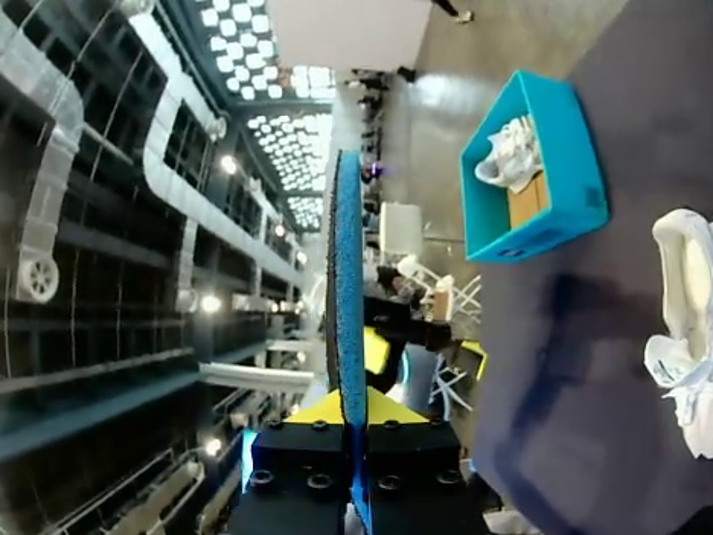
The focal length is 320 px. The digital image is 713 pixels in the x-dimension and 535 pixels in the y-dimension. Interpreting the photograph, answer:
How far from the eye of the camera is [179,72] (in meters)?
4.598

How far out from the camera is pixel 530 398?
24.73 inches

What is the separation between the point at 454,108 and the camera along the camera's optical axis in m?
3.414

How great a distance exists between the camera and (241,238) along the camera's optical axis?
24.752 feet

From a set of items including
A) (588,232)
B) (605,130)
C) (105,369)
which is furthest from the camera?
(105,369)

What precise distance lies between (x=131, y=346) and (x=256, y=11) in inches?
263.37

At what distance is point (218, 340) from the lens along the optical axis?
734.2 centimetres

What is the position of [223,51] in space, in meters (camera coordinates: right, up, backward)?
(-2.857, 4.643, -5.296)

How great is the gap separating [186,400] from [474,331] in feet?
20.586

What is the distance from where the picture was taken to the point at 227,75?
19.744ft

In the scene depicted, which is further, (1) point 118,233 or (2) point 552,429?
(1) point 118,233

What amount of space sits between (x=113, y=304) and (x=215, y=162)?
4.125 metres

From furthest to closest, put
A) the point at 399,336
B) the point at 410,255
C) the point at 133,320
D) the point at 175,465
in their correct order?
the point at 175,465
the point at 133,320
the point at 410,255
the point at 399,336

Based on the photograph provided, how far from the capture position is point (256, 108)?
7076mm

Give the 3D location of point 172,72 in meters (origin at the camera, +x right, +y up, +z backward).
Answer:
(-3.405, 3.627, -4.421)

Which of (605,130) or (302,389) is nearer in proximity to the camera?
(605,130)

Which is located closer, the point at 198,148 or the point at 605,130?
the point at 605,130

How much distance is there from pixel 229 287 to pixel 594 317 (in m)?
8.048

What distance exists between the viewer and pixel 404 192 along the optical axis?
6083 millimetres

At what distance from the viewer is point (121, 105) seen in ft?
12.091

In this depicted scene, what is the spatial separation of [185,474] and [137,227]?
5.285 m

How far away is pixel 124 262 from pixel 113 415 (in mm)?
2565

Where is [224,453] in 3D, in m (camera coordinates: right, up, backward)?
(-3.281, -4.602, -6.515)
